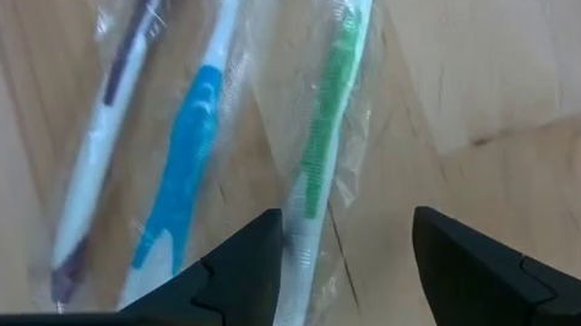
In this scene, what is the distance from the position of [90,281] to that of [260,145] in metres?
0.065

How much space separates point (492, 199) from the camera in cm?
10.7

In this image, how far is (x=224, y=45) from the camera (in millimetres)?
121

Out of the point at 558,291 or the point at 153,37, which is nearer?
the point at 558,291

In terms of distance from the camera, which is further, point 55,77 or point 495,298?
point 55,77

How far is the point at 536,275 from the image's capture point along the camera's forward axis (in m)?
0.065

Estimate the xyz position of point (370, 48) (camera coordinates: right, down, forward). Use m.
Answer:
(0.023, -0.033, 0.114)

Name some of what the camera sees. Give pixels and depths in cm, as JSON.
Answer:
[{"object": "purple-white", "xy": [113, 128], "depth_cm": 12.3}]

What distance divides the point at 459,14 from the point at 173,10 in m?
0.085

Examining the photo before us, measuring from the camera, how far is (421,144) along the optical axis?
11.1 centimetres

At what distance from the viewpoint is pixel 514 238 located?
4.14 inches

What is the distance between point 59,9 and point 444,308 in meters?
0.141

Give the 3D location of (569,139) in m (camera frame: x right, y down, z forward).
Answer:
(0.077, -0.007, 0.104)

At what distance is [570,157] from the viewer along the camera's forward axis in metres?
0.104

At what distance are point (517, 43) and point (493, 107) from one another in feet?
0.065

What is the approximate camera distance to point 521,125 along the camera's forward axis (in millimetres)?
107

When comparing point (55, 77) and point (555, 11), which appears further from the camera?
point (55, 77)

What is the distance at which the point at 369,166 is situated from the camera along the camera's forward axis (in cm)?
11.2
